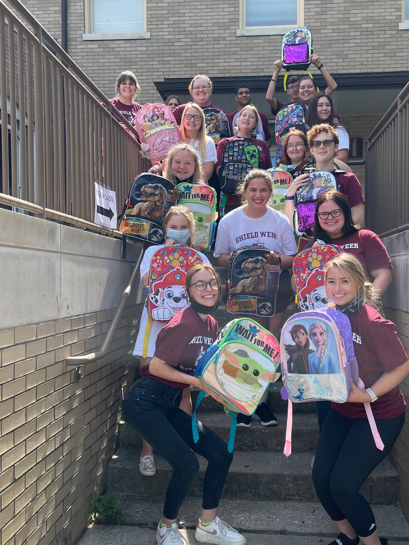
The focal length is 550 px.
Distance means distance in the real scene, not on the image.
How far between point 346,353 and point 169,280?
1.54 m

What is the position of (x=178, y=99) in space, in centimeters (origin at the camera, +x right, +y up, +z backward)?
(-44, 297, -960)

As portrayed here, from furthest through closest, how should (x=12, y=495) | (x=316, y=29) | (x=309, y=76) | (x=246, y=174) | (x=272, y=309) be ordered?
(x=316, y=29), (x=309, y=76), (x=246, y=174), (x=272, y=309), (x=12, y=495)

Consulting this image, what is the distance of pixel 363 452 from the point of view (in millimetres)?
2989

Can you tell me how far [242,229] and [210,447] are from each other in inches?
68.3

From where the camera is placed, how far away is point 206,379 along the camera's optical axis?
9.72ft

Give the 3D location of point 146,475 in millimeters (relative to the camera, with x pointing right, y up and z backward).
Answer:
(-419, -1467, -3935)

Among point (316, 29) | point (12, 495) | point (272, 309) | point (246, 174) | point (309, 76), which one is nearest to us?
point (12, 495)

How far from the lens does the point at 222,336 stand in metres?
2.97

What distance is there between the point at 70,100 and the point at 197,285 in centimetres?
173

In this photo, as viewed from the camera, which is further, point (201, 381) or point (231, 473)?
point (231, 473)

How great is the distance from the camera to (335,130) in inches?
209

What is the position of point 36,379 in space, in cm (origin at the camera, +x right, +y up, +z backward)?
(-92, -59, -304)

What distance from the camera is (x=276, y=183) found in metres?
5.08

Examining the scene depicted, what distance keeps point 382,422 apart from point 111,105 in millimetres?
3570

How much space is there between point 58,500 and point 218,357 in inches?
53.1

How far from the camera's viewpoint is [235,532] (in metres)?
3.42

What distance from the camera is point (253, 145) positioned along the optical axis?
543cm

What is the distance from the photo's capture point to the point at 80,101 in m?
4.22

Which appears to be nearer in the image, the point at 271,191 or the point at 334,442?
the point at 334,442

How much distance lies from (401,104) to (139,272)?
2683mm

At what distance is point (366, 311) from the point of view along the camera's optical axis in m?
3.02

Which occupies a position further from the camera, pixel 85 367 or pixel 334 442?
pixel 85 367
